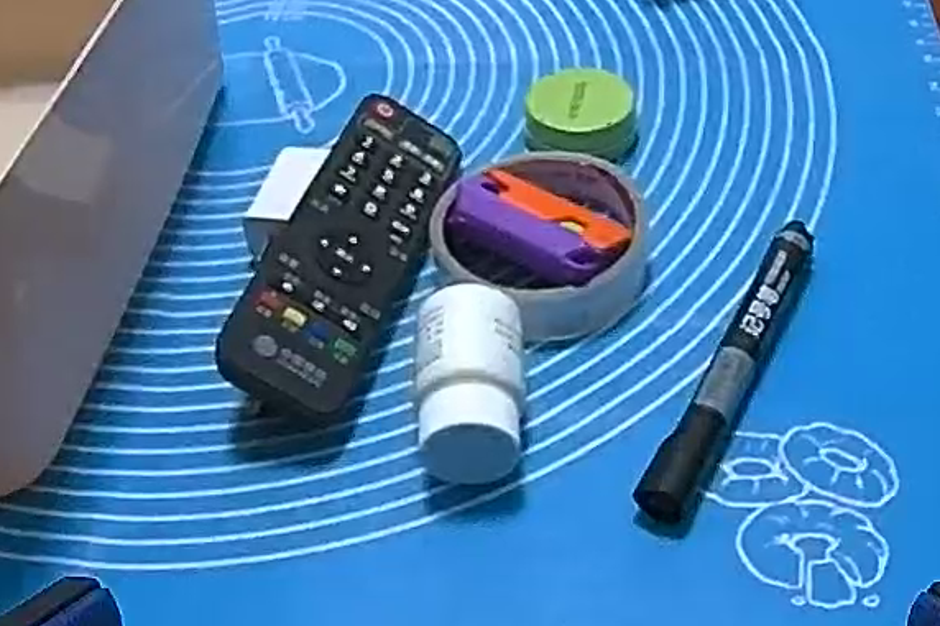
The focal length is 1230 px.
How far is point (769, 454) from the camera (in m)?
0.404
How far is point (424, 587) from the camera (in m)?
0.372
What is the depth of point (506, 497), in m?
0.396
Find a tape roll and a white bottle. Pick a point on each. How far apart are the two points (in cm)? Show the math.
Tape roll: pixel (571, 308), depth ≈ 43.8 cm
White bottle: pixel (470, 331), depth ≈ 40.0 cm
Offset in the image plane ≈ 3.4 cm
Depth offset = 43.8 - 40.0 = 3.8 cm
Distance = √(offset in the image plane² + depth offset²) = √(3.4² + 3.8²) = 5.1 cm
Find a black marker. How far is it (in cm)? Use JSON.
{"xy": [689, 449], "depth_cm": 39.2}
